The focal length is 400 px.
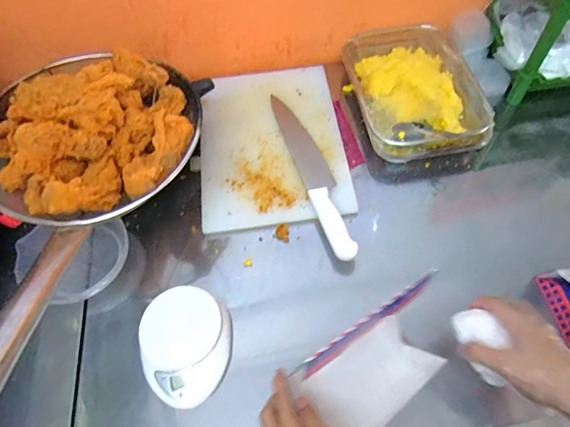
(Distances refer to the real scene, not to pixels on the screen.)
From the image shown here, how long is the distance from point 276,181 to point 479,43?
1.636 ft

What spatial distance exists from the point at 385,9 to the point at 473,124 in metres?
0.28

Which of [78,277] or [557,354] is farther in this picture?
[78,277]

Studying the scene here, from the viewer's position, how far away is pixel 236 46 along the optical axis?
0.78 meters

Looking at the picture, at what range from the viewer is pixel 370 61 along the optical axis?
743 mm

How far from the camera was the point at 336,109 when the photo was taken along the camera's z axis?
741 mm

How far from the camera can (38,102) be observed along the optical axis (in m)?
0.50

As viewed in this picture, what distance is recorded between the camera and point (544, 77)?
2.245ft

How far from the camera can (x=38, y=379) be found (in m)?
0.69

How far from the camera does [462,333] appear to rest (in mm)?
449

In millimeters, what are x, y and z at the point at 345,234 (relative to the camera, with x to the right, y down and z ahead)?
(89, 30, 585)

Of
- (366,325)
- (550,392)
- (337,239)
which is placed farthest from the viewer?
(337,239)

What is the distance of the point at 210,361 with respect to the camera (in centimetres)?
53.5

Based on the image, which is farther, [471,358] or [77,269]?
[77,269]

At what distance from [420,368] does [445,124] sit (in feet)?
1.33

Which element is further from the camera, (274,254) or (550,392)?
(274,254)

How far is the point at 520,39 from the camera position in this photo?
702 mm

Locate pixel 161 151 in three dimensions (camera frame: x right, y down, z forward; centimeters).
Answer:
(-16.5, -8.3, 54.1)

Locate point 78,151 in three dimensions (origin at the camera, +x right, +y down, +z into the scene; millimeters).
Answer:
(-267, -80, 530)

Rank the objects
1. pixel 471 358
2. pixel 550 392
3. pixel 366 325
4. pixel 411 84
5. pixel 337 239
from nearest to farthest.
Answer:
pixel 550 392 < pixel 471 358 < pixel 366 325 < pixel 337 239 < pixel 411 84

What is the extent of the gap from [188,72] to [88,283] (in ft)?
1.44

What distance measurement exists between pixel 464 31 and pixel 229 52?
18.33 inches

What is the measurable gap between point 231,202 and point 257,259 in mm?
102
